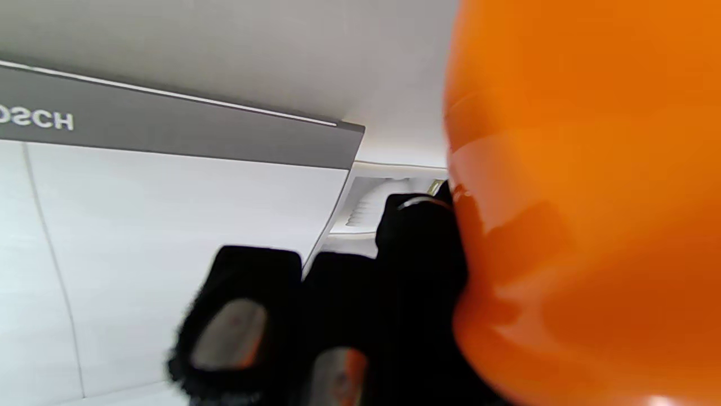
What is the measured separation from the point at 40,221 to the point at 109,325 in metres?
0.166

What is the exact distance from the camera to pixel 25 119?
18.7cm

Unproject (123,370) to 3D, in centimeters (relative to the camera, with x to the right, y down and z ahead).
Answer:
(-31.8, 22.1, 39.5)

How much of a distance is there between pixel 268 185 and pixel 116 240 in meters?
0.141

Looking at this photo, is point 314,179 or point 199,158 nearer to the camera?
point 199,158

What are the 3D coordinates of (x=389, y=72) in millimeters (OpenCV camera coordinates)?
(23, -132, 318)

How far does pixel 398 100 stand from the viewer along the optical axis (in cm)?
34.8

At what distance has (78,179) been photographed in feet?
0.735

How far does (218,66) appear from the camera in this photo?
0.231m

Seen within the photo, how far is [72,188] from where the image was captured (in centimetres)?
22.6

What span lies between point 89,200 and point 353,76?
245 mm

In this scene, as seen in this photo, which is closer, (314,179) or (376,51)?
(376,51)

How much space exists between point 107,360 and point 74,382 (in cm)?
5.8

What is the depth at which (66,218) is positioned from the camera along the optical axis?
0.239m

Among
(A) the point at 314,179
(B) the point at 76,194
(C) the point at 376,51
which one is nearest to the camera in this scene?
(B) the point at 76,194

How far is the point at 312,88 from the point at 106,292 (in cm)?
29.1

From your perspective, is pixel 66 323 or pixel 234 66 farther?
pixel 66 323

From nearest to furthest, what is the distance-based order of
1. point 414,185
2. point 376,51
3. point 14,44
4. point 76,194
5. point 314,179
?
point 14,44 < point 76,194 < point 376,51 < point 314,179 < point 414,185

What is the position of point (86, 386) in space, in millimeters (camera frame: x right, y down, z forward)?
(-360, 238, 386)

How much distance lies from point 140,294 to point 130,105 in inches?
8.54

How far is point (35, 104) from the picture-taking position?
0.611ft

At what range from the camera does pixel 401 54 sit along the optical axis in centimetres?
31.3

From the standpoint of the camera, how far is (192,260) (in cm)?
33.2
